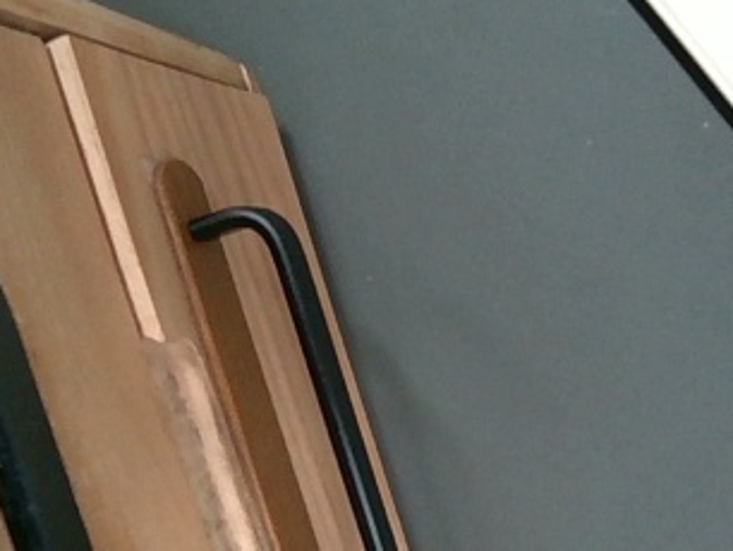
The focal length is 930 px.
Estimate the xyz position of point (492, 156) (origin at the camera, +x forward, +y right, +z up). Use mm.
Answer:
(406, 55, 51)

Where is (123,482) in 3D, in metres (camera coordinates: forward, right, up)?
(0.240, -0.064, -0.055)

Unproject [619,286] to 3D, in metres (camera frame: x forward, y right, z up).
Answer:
(0.395, 0.108, -0.005)

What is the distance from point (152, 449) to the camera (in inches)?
10.16

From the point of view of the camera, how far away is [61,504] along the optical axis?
0.16 m

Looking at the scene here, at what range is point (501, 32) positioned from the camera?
0.40m

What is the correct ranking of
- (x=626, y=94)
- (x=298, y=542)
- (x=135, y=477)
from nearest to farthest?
1. (x=135, y=477)
2. (x=298, y=542)
3. (x=626, y=94)

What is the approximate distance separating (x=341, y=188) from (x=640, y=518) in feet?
0.66

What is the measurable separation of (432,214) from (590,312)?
82mm

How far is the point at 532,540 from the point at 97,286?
0.25 metres

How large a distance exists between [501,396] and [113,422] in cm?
21.2

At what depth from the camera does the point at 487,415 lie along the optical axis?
0.42 m

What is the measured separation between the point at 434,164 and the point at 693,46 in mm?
116

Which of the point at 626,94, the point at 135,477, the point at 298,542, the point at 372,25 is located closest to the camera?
the point at 135,477

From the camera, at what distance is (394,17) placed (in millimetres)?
414

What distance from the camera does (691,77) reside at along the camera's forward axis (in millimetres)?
381

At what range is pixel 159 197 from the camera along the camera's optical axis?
29.5 cm

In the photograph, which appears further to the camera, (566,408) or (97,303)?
(566,408)

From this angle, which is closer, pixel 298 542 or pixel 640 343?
pixel 298 542

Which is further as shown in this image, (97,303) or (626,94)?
(626,94)

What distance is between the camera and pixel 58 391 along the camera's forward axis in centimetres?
22.8

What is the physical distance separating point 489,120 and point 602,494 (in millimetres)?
172

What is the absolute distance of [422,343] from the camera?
422 millimetres
